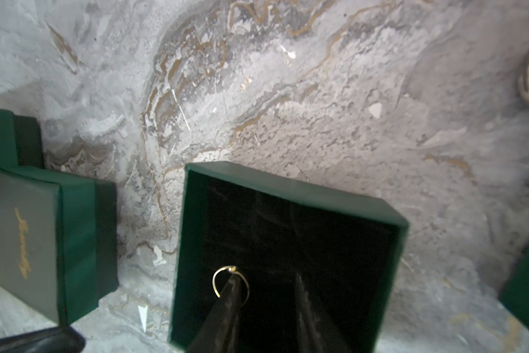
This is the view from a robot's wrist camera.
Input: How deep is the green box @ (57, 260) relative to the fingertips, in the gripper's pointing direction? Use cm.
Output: About 2.2cm, forward only.
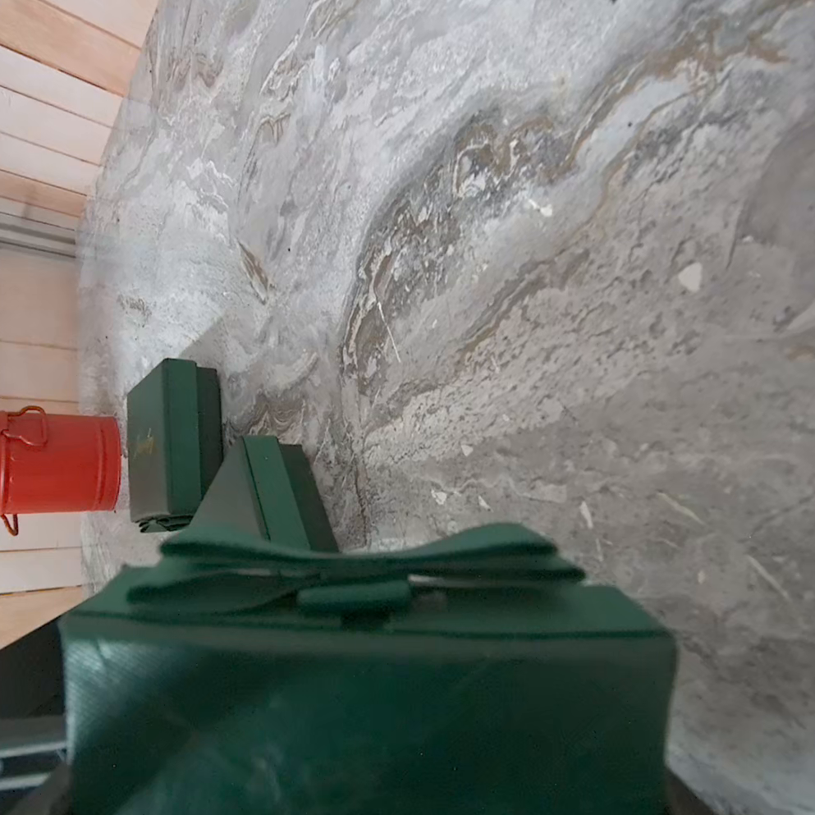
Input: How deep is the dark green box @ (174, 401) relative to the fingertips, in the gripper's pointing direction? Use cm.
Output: About 23.6cm, forward only.
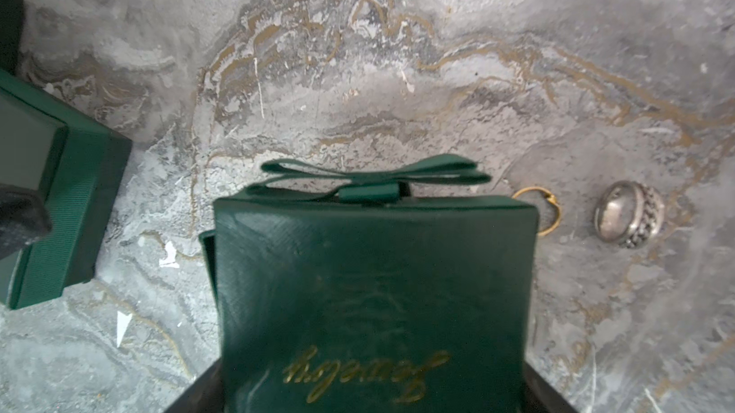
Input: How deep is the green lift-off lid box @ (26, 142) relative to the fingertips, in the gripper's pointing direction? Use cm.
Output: About 6.3cm, forward only.
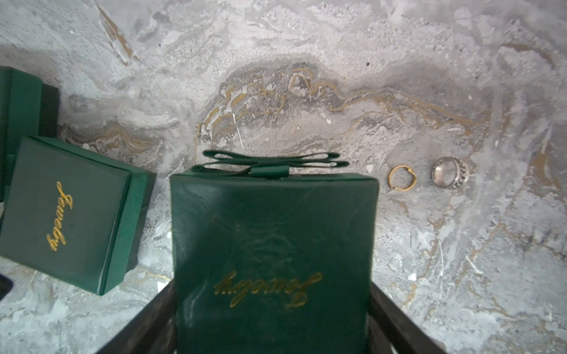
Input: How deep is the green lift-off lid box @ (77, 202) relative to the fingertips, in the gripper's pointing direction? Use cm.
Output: About 5.1cm, forward only.
